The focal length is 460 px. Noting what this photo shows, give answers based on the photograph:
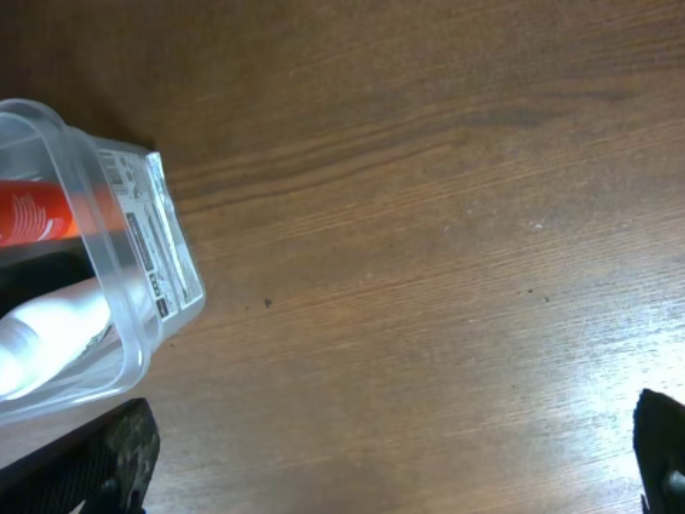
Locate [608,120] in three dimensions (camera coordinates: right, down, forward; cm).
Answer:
(15.5, -7.9, 25.6)

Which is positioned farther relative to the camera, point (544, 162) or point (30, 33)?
point (30, 33)

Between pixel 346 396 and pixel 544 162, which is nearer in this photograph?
pixel 544 162

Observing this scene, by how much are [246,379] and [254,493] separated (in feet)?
0.279

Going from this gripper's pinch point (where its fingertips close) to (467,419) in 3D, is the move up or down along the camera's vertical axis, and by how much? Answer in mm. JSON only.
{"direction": "down", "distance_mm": 72}

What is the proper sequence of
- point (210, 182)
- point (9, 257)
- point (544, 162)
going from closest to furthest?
point (544, 162) → point (210, 182) → point (9, 257)

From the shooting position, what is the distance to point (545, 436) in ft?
0.959

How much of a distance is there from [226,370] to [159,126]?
0.531 ft

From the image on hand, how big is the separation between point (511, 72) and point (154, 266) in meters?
0.226

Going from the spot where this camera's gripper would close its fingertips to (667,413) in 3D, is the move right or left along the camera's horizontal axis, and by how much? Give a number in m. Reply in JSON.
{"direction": "right", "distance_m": 0.049}

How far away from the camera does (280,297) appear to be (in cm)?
30.1

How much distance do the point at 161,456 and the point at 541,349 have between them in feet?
0.821

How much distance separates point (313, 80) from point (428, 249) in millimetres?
123

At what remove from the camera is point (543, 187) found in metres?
0.268

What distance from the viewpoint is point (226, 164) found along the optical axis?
29.2 cm

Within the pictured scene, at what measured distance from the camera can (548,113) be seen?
0.854 feet

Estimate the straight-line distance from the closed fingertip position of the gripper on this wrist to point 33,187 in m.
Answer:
0.191

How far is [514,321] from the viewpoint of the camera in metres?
0.283

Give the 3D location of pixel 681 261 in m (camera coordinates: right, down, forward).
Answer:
(0.204, 0.003, 0.263)

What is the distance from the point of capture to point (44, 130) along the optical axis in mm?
197

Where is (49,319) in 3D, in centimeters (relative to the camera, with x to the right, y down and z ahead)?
(-12.9, 2.7, 21.3)

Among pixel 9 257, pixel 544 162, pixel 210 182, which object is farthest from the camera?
pixel 9 257

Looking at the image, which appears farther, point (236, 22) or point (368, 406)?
point (368, 406)

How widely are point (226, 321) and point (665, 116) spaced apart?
295 mm

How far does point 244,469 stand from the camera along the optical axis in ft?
1.068

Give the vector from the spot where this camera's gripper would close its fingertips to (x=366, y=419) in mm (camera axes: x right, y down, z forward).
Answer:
(9, 73, 212)

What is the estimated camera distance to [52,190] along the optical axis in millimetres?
217
